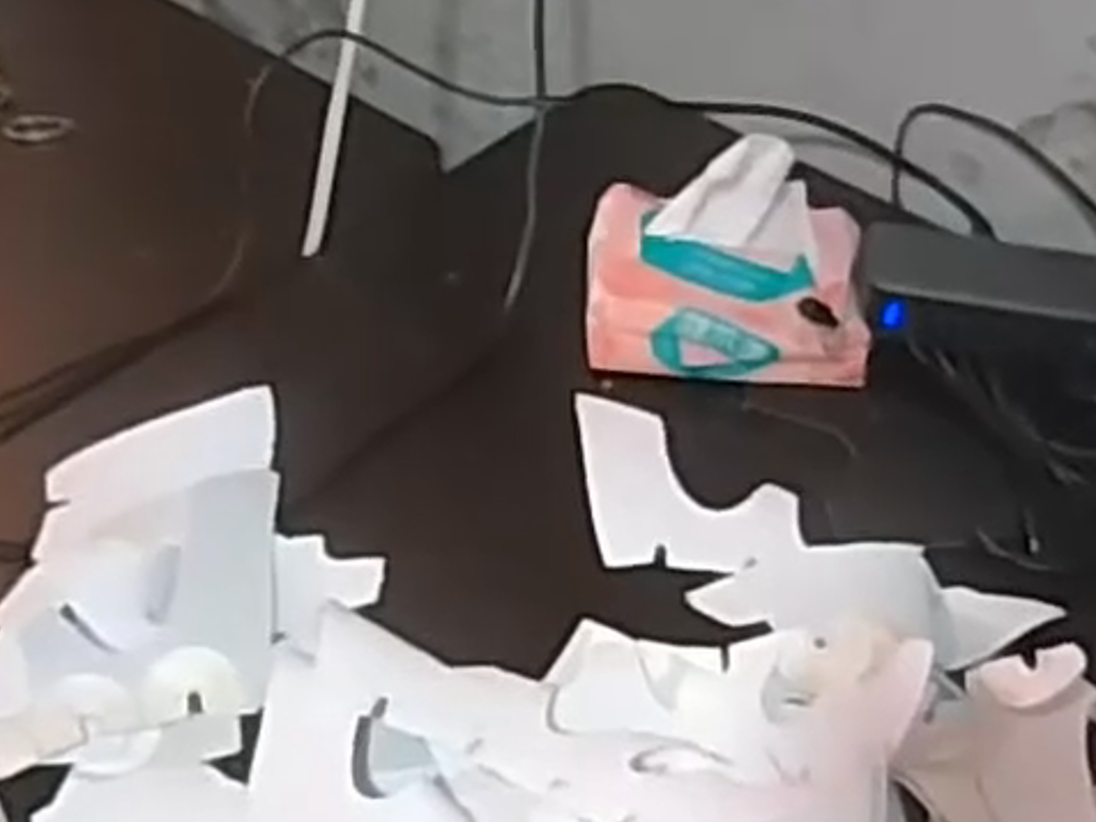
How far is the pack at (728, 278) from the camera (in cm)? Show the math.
Edges: (586, 259), (859, 259)
Physical size ≈ 13.0 cm
Apparent size = 859 - 586 = 273 px
Focal length ≈ 1530 px
Distance from the camera = focal length * physical size / apparent size = 1530 * 13.0 / 273 = 72.9 cm
